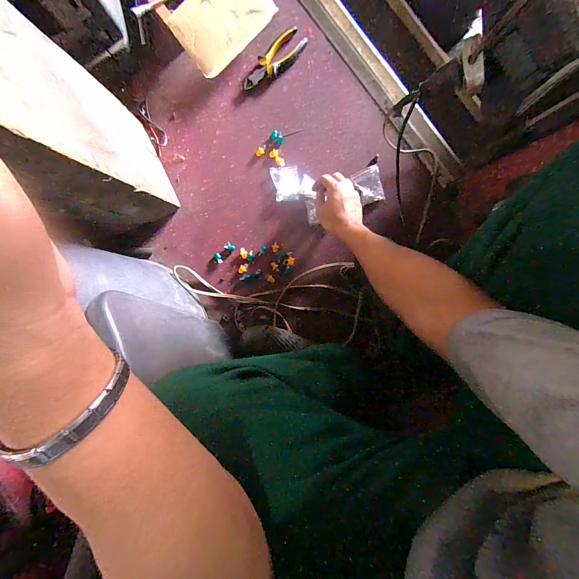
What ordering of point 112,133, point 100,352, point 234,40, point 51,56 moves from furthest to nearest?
point 234,40 → point 112,133 → point 51,56 → point 100,352

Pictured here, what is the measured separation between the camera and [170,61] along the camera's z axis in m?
0.621

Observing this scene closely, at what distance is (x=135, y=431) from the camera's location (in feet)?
0.479

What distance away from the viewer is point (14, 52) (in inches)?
11.83

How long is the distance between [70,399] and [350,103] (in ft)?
2.371

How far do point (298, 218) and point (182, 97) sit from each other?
360 mm

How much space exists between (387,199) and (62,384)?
669 millimetres

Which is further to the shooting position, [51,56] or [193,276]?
[193,276]

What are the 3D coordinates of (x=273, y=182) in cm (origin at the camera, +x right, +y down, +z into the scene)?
(-3.5, -23.4, 64.5)

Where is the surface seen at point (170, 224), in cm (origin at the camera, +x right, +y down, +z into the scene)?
(-26.8, -14.6, 66.6)

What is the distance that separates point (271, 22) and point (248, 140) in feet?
0.772

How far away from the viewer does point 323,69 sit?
24.95 inches

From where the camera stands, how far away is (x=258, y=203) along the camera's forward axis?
66.0 centimetres

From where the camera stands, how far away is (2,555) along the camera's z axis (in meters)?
0.302

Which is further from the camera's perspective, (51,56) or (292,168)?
(292,168)

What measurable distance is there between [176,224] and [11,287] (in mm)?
614

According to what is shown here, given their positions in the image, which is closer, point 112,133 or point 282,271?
point 112,133

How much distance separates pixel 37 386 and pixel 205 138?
2.180 feet

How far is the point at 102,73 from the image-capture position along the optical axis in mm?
567

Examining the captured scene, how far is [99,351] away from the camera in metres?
0.137

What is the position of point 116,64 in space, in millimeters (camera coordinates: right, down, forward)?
(-337, -438, 577)

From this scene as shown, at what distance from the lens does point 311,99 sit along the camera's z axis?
64.5 cm

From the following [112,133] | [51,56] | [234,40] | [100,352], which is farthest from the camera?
[234,40]
